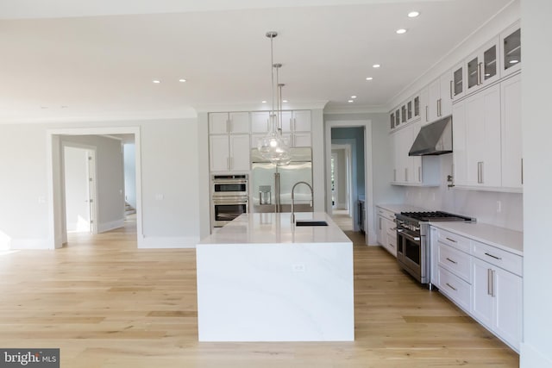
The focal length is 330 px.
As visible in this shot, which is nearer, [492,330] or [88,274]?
[492,330]

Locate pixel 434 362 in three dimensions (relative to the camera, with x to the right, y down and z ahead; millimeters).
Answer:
(1152, 1299, 2383)

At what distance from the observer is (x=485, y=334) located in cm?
278

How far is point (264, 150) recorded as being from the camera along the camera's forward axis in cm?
379

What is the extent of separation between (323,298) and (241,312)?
669 mm

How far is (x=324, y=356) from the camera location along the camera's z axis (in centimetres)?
246

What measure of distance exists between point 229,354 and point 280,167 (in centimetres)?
388

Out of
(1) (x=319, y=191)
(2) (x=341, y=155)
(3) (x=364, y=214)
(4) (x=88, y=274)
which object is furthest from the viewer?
(2) (x=341, y=155)

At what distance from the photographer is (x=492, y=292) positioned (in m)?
2.64

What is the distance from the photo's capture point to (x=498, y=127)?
3.00m

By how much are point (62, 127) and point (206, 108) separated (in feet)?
10.4

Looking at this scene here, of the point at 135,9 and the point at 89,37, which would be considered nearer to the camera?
the point at 135,9

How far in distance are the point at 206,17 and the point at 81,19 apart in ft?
3.55

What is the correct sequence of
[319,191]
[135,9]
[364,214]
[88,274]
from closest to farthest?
[135,9] → [88,274] → [319,191] → [364,214]

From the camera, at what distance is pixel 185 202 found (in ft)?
21.8

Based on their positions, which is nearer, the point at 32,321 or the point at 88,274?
the point at 32,321

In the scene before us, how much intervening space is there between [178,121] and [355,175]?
439 centimetres

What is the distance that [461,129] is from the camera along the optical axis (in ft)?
12.0

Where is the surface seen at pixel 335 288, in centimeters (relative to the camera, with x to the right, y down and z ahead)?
(47, 84, 263)

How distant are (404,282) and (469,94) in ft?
7.74

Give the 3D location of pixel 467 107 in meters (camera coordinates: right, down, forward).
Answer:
(2.05, -0.82, 3.50)

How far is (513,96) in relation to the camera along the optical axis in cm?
276

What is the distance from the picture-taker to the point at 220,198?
6.14m
